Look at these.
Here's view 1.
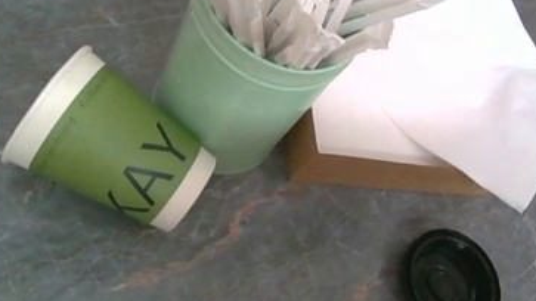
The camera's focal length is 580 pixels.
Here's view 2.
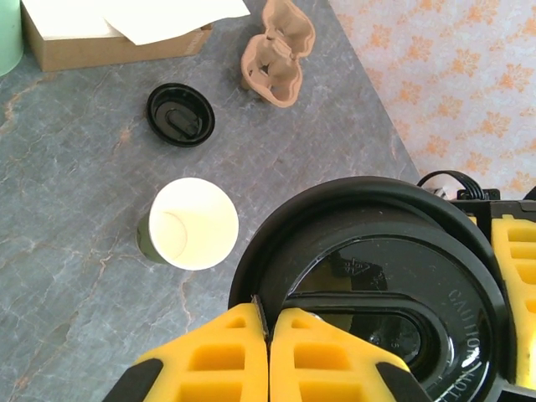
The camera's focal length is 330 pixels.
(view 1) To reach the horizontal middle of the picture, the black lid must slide left.
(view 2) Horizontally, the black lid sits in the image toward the left.
